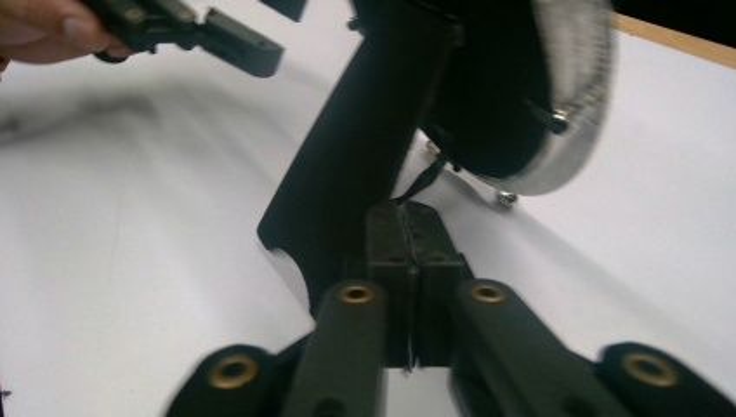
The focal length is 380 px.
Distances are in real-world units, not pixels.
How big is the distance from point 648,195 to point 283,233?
20.8 centimetres

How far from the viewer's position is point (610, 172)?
23.1 cm

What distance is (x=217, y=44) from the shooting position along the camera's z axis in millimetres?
219

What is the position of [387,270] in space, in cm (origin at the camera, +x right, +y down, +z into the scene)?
(0.4, 1.2, 7.5)

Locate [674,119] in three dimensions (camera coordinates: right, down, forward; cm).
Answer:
(22.1, -6.4, 26.9)

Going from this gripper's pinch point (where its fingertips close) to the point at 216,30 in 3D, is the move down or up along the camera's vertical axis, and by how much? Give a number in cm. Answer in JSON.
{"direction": "up", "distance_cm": 10.8}

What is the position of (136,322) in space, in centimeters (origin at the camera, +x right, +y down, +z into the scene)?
(-10.4, 5.1, 16.8)

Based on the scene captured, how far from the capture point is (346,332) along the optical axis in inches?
2.28

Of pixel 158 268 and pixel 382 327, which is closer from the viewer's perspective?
pixel 382 327

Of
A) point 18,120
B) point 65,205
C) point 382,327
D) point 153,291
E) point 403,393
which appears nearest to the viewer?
point 382,327

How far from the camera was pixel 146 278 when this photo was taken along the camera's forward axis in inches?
7.23

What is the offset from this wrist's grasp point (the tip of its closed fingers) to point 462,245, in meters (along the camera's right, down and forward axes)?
(0.040, 0.013, 0.083)

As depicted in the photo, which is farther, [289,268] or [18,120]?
[18,120]

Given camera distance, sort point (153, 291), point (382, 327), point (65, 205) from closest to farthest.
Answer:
point (382, 327)
point (153, 291)
point (65, 205)

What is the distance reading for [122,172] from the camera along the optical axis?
0.234 meters

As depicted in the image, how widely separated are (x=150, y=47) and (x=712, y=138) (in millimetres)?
364

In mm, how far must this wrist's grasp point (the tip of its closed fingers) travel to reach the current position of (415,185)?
102

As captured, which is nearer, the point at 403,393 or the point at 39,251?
the point at 403,393

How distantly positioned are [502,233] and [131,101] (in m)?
0.284

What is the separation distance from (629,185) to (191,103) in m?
0.303

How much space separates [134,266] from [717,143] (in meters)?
0.364

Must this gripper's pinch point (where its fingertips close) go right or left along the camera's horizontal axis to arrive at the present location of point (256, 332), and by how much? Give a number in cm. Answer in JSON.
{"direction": "left", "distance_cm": 5.8}

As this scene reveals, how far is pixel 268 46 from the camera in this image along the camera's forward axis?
223mm

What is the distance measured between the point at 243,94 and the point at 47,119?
140mm

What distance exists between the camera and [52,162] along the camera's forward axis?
24.0cm

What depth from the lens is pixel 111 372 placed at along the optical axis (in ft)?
0.504

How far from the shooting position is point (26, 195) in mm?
221
